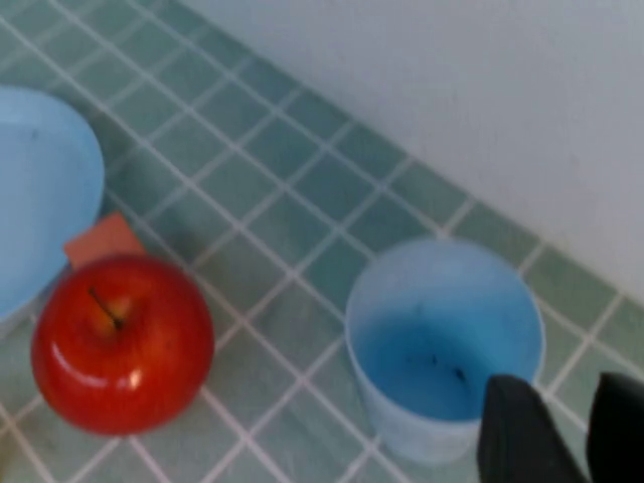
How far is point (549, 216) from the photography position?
13.49 inches

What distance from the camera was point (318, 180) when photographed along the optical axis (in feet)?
1.281

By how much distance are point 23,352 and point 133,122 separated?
17.3cm

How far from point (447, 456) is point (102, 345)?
168 mm

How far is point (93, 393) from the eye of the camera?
0.883 ft

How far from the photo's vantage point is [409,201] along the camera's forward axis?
1.239ft

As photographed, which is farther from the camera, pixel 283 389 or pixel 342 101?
pixel 342 101

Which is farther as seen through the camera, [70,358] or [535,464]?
[70,358]

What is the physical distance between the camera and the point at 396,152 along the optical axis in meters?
0.398

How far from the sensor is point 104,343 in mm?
276

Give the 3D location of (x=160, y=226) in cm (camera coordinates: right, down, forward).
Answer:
(-9.5, -1.4, 37.8)

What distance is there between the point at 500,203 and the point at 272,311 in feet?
0.493

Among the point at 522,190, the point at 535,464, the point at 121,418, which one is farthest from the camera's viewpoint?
the point at 522,190

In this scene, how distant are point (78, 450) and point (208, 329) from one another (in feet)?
0.295

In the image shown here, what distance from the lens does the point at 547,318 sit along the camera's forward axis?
334 mm

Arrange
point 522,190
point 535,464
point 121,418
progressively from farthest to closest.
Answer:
1. point 522,190
2. point 121,418
3. point 535,464

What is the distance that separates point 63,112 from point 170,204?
10.7 centimetres

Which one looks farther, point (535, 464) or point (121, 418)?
point (121, 418)

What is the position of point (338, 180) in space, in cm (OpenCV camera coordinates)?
(1.6, -4.4, 38.9)

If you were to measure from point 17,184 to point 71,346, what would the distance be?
0.568ft

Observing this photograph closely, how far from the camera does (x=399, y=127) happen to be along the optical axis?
0.386m

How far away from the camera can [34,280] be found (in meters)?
0.360

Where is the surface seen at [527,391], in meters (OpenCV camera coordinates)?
(0.036, 0.024, 0.103)
